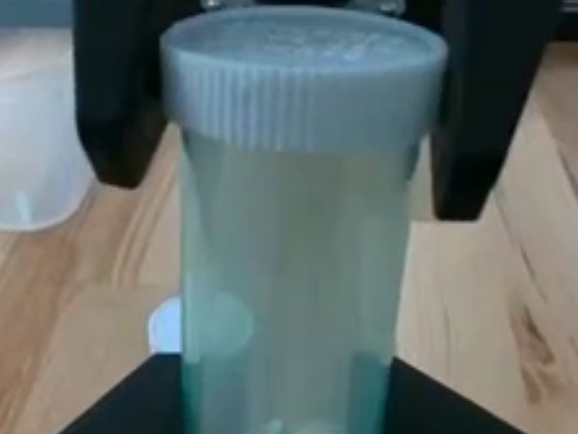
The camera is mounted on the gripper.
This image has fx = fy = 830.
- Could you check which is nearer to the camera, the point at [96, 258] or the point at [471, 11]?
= point at [471, 11]
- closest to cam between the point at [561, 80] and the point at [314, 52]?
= point at [314, 52]
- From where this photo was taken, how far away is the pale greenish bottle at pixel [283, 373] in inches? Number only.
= 3.4
